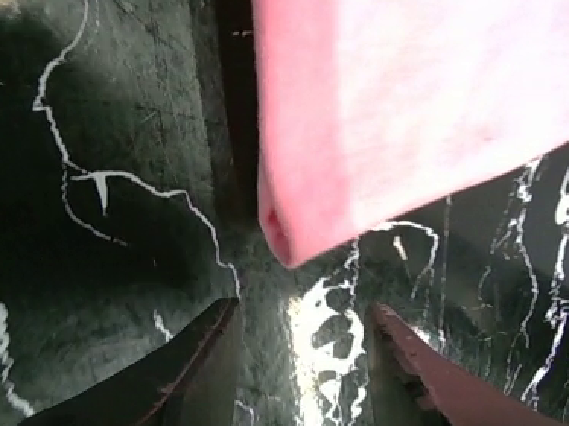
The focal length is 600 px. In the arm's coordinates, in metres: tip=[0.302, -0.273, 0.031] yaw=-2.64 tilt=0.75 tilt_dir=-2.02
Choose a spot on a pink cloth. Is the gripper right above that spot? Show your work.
Pink cloth: at (457, 22)
Spot straight below the gripper: (255, 282)
Offset right in the picture ≈ 0.046 m
Offset up in the picture ≈ 0.068 m
Picture right, in the arm's axes = (cos(yaw), sin(yaw)) = (cos(-2.64), sin(-2.64)) = (-0.877, -0.481)
Picture up, in the arm's axes = (-sin(yaw), cos(yaw)) = (0.481, -0.877)
Move = offset right · picture right + offset up · picture up = 0.046 · (-0.877, -0.481) + 0.068 · (0.481, -0.877) = (-0.008, -0.082) m
New position = tip + move = (0.302, -0.273) + (-0.008, -0.082) = (0.294, -0.355) m
Distance to move = √((-0.008)² + (-0.082)²) = 0.082 m
Lined up (within 0.02 m)? 0.082 ≥ 0.02, so no
